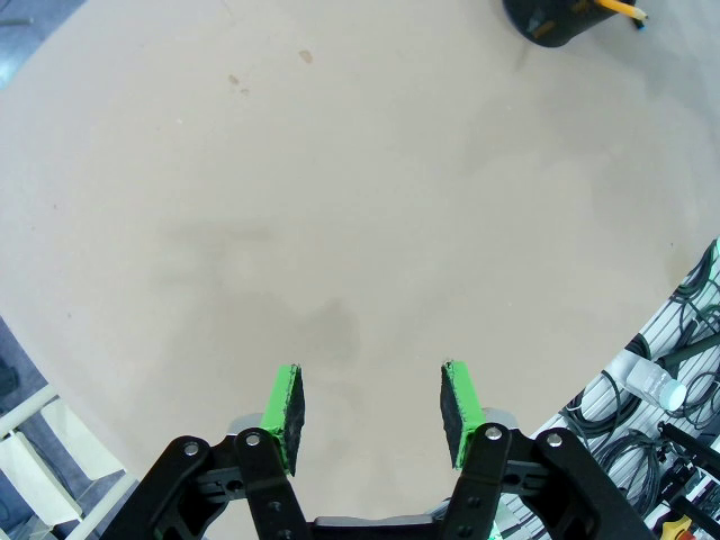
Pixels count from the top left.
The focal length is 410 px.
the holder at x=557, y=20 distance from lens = 0.256 meters
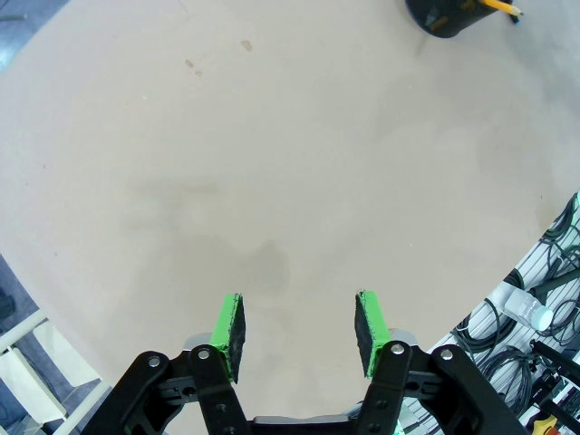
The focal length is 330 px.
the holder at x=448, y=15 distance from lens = 0.255 meters
